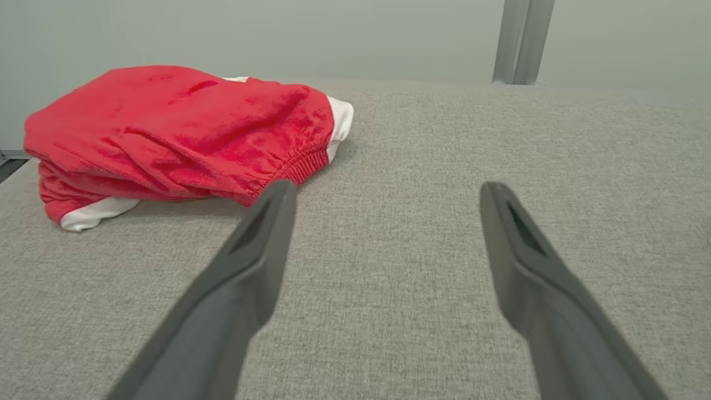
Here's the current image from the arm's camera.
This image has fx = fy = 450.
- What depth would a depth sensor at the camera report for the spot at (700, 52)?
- 0.678 m.
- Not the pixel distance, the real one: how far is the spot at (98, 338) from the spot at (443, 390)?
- 0.162 m.
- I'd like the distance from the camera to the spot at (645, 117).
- 0.365 m.
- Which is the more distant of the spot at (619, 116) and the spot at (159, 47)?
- The spot at (159, 47).
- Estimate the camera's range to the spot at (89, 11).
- 0.729 m.
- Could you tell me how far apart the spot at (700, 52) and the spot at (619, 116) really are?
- 0.492 m.
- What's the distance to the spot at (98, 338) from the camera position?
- 0.217 m.
